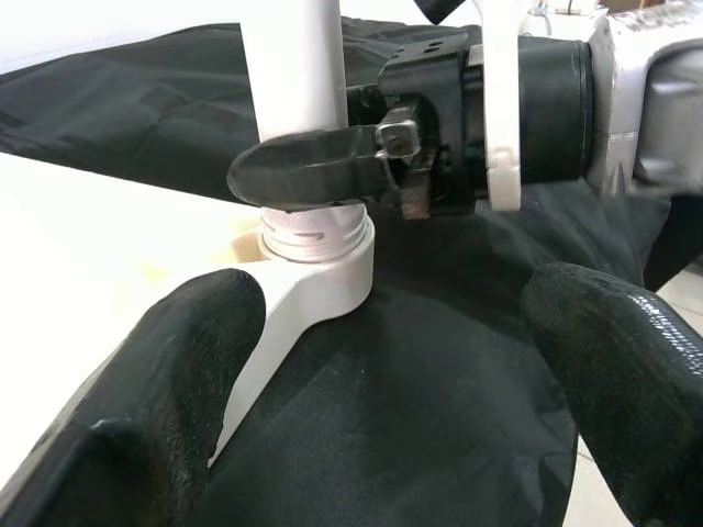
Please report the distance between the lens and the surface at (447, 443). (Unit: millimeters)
159 millimeters
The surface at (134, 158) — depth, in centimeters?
30.7 centimeters
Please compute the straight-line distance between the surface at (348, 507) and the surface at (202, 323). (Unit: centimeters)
10.1 centimeters
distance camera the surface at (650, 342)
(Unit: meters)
0.064 meters
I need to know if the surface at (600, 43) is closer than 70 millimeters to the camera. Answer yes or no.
no
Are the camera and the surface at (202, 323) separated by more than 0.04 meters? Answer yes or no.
yes
